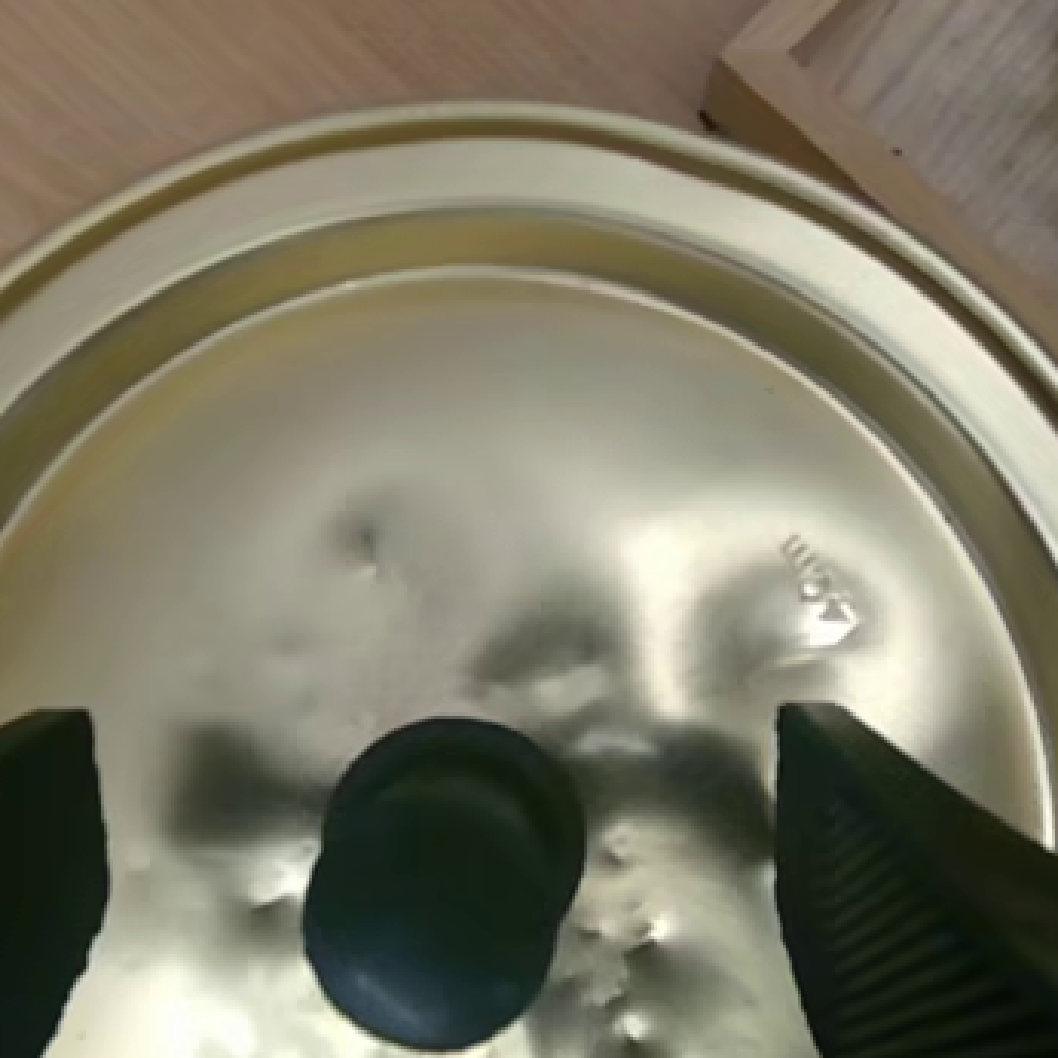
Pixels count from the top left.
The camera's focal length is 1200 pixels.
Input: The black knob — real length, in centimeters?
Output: 3.2 centimeters.
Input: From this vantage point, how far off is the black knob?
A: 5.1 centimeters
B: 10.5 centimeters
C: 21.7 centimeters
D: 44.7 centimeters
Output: B: 10.5 centimeters
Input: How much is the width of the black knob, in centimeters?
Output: 2.3 centimeters.
